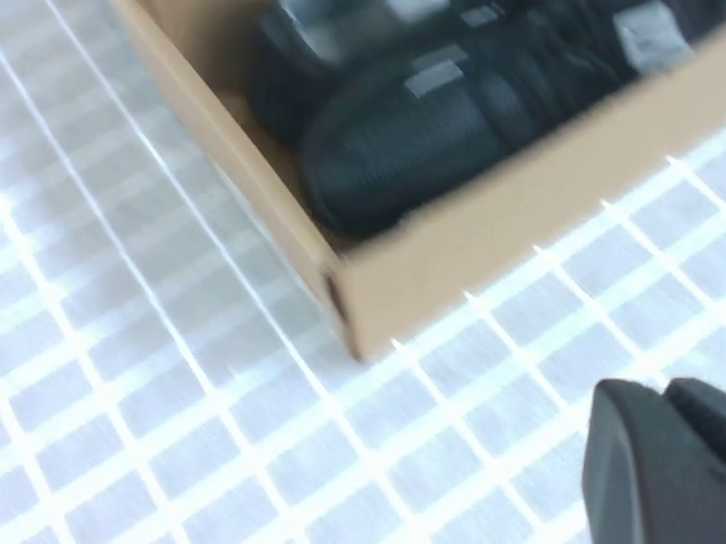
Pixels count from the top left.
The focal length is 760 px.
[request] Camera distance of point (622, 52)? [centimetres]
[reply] 36.6cm
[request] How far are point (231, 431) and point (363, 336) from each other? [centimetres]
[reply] 9.2cm
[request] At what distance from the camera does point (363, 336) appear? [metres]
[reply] 0.374m
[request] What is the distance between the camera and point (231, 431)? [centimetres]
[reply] 40.3cm
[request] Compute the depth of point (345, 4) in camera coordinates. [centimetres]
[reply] 42.7cm
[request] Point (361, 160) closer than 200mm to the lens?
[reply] No
